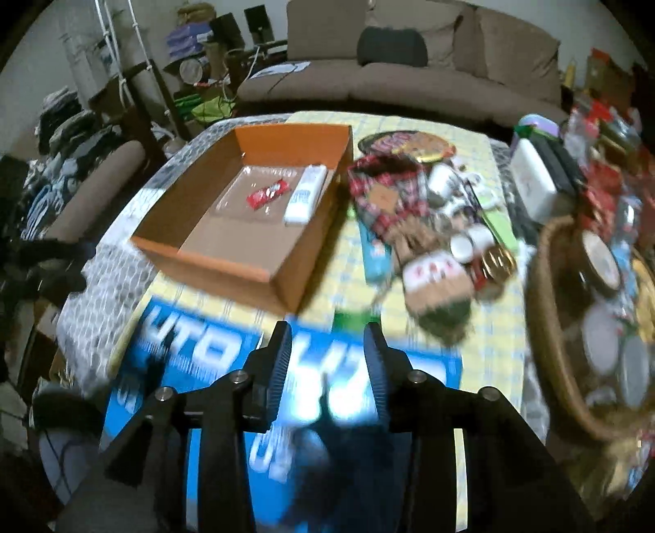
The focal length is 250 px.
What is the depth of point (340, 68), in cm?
99.5
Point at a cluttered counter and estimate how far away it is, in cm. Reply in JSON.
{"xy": [483, 328], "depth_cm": 25.0}
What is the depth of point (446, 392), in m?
0.072
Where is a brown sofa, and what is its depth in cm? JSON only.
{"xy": [430, 62], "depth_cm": 95.1}
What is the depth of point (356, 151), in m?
0.472
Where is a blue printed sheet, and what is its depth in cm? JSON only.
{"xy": [197, 353], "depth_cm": 21.3}
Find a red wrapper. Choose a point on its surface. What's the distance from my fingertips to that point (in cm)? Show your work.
Where the fingertips would meet: at (328, 335), depth ~ 12.9 cm
Red wrapper: at (268, 195), depth ~ 41.0 cm
Ahead = object depth - fingertip depth = 41.0 - 12.9 = 28.1 cm
Right of the fingertips ~ -9.9 cm
Down from the fingertips ~ -15.4 cm
Total distance = sqrt(ahead**2 + right**2 + down**2) = sqrt(28.1**2 + (-9.9)**2 + (-15.4)**2) = 33.5 cm
